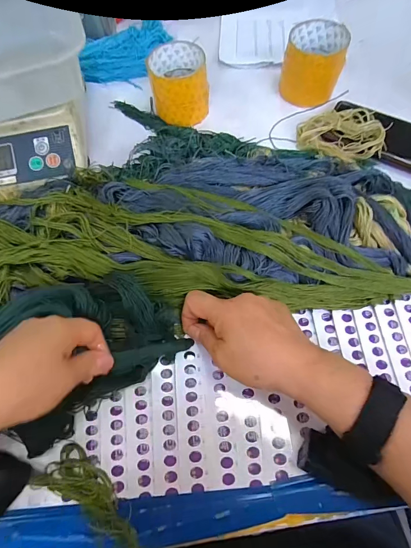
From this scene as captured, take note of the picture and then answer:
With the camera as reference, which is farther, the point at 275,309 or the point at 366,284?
the point at 366,284

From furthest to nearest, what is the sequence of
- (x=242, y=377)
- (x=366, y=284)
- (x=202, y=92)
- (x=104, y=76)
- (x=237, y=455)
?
1. (x=104, y=76)
2. (x=202, y=92)
3. (x=366, y=284)
4. (x=237, y=455)
5. (x=242, y=377)

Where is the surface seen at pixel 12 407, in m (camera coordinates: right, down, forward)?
(-0.137, 0.095, 0.238)

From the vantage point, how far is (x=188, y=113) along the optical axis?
1.593ft

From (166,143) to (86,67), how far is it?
22.5cm

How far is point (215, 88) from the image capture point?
53.3 centimetres

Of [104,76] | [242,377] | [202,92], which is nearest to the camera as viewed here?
[242,377]

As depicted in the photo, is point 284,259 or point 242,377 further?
point 284,259

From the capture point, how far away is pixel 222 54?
56.3cm

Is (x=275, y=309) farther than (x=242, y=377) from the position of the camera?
Yes

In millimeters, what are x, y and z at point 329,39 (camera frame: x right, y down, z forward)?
(179, -338, 482)

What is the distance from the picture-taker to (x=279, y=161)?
416 mm

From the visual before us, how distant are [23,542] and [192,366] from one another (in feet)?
0.69

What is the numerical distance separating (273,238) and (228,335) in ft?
0.39

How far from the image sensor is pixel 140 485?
1.022ft

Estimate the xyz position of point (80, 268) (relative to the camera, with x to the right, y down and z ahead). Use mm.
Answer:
(-126, -6, 337)

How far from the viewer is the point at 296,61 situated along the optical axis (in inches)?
18.24

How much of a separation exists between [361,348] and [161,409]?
216 mm

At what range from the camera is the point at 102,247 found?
1.108 feet

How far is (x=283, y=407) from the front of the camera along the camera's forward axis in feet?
1.09

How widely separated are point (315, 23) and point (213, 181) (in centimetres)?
29.8

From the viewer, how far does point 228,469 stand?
0.31m

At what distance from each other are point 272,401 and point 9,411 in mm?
232
